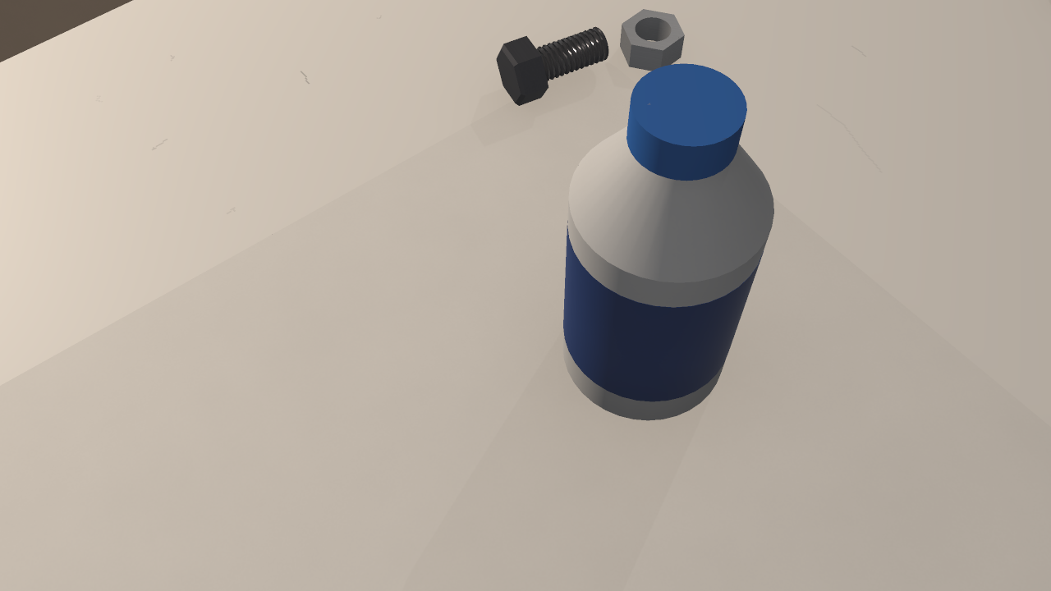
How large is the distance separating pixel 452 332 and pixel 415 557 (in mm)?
87

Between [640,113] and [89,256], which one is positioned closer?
[640,113]

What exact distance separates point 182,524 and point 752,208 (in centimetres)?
21.2

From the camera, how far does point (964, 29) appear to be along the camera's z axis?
0.43 meters

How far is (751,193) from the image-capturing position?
25.0cm

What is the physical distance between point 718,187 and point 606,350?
7.3 cm

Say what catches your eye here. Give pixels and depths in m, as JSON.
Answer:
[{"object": "nut", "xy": [653, 31], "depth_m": 0.427}]

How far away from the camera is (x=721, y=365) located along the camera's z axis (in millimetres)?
312

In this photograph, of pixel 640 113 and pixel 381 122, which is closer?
pixel 640 113

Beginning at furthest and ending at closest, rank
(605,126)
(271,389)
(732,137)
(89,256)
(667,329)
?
(605,126) → (89,256) → (271,389) → (667,329) → (732,137)

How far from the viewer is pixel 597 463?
0.31 meters

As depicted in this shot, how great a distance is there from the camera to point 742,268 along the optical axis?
0.831ft

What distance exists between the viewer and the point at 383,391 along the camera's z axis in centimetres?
32.8

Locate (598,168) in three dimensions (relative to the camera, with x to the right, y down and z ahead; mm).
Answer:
(21, -36, 256)

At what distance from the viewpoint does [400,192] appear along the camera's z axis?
14.99 inches

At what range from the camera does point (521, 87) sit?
1.288ft

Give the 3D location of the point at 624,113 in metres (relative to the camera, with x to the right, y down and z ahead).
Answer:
(0.045, -0.082, 0.404)

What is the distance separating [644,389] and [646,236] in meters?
0.07
